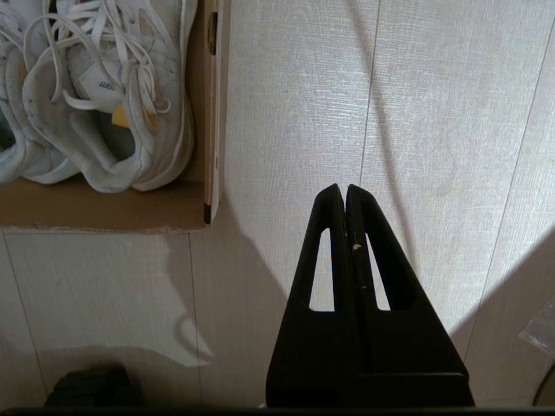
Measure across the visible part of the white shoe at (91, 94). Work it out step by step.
Actual span: about 12.3 cm
Endpoints: (23, 92), (186, 97)
Span in pixels = sqrt((186 - 23)^2 + (97 - 92)^2) = 163 px
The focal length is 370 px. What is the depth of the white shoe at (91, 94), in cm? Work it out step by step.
Distance = focal length * actual span / span in pixels = 370 * 12.3 / 163 = 27.9 cm
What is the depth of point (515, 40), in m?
0.406
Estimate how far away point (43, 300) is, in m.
0.450
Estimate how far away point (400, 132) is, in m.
0.429
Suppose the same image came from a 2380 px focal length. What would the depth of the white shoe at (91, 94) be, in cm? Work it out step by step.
Distance = focal length * actual span / span in pixels = 2380 * 12.3 / 163 = 179.6 cm
